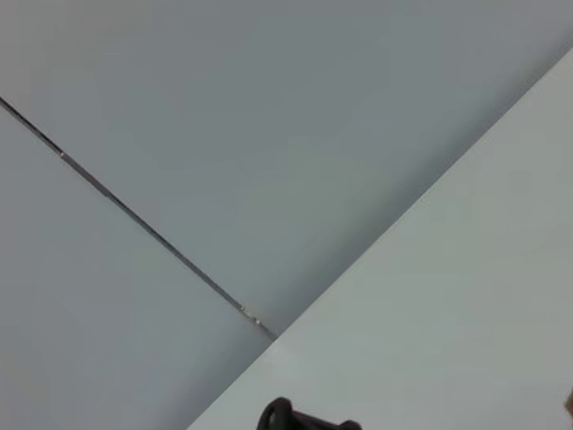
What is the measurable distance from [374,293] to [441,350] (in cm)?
9.9

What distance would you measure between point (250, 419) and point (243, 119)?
0.214m

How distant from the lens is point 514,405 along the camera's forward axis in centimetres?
53.4

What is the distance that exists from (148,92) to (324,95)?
0.128 m

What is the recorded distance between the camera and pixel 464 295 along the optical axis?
2.044 feet

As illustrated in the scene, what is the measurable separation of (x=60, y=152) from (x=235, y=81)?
0.131 meters

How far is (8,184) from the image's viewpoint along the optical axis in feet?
2.204

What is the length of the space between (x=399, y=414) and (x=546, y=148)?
214 mm

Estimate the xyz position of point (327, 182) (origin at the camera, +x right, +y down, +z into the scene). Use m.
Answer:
(0.031, -0.024, 0.736)

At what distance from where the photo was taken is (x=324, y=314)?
71.9cm

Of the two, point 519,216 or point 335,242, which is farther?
point 335,242

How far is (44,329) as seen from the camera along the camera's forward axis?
0.717 metres

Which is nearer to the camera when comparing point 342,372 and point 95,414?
point 342,372

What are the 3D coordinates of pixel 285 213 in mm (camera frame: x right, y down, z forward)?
(-1, -1, 737)

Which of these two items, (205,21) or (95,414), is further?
(95,414)

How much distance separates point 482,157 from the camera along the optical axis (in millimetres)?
716

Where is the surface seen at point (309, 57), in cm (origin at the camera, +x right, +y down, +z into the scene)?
(1.7, -11.3, 69.5)

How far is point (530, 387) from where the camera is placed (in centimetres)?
53.4

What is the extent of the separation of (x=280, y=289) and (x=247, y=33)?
204 mm

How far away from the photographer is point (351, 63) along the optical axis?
2.314ft

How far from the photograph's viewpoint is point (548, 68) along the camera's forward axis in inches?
29.34
